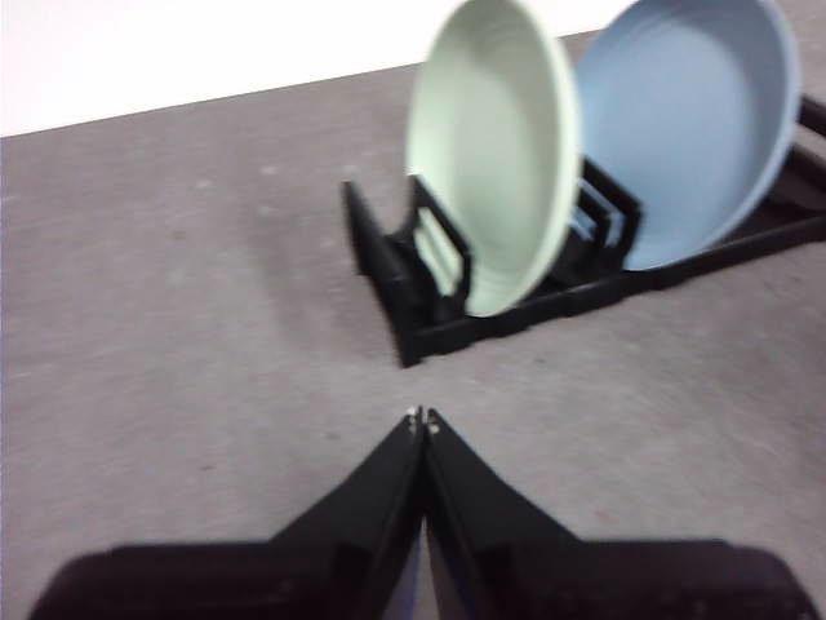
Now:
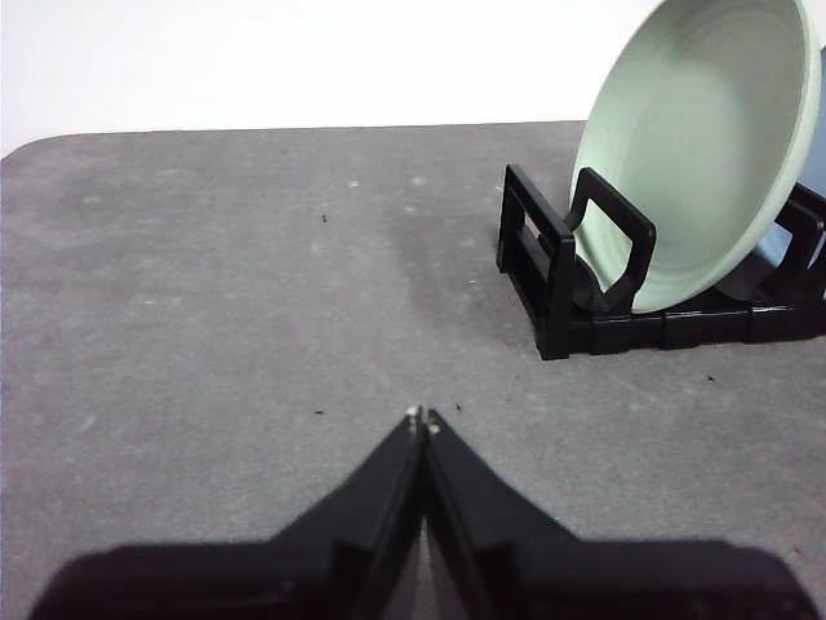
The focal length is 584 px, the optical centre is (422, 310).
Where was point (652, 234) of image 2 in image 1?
[470, 254]
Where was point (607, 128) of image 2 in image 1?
[430, 131]
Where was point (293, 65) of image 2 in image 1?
[110, 48]
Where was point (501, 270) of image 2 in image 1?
[360, 273]
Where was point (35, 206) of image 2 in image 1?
out of view
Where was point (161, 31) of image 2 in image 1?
out of view
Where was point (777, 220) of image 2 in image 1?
[583, 203]
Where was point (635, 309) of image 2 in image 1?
[471, 312]
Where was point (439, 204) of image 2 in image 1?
[293, 198]
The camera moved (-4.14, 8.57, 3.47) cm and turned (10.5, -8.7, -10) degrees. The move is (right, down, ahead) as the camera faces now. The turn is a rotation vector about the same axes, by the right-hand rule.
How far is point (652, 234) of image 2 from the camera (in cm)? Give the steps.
In image 1: (470, 254)
Lens distortion: small
Corrected for the turn = (470, 254) rotated by (-10.5, 8.7, 10) degrees = (561, 378)
Disparity in y = 378 - 234 = 144 px
Pixels from centre = 378 - 310 = 68 px
Depth = (focal length * move down - pixels from centre * move ahead) / disparity = (584 * 8.57 - 68 * 3.47) / 144 = (5004.88 - 235.96) / 144 = 4768.92 / 144 = 33.1 cm
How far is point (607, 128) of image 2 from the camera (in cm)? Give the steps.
In image 1: (430, 131)
Lens distortion: small
Corrected for the turn = (430, 131) rotated by (-10.5, 8.7, 10) degrees = (539, 252)
Disparity in y = 252 - 128 = 124 px
Pixels from centre = 252 - 310 = -58 px
Depth = (focal length * move down - pixels from centre * move ahead) / disparity = (584 * 8.57 - (-58) * 3.47) / 124 = (5004.88 - (-201.26)) / 124 = 5206.14 / 124 = 42.0 cm
